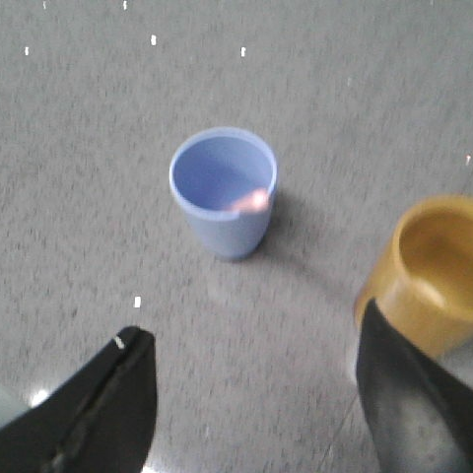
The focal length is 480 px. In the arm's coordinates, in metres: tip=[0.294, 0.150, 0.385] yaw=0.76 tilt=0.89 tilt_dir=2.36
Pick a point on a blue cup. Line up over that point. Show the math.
Blue cup: at (222, 163)
Where the gripper would land: (270, 461)
Offset right in the image ~ -0.030 m
Offset up in the image ~ 0.209 m
Image right, in the arm's axes = (cos(yaw), sin(yaw)) = (cos(0.76), sin(0.76)) = (0.725, 0.689)
Image up, in the arm's axes = (-sin(yaw), cos(yaw)) = (-0.689, 0.725)
Move = offset right * image right + offset up * image up = -0.030 * (0.725, 0.689) + 0.209 * (-0.689, 0.725) = (-0.166, 0.131) m
Target = tip + move = (0.294, 0.150) + (-0.166, 0.131) = (0.128, 0.281) m
Distance to move = sqrt((-0.166)**2 + 0.131**2) = 0.211 m
Lined up already (within 0.02 m)? 0.211 >= 0.02, so no
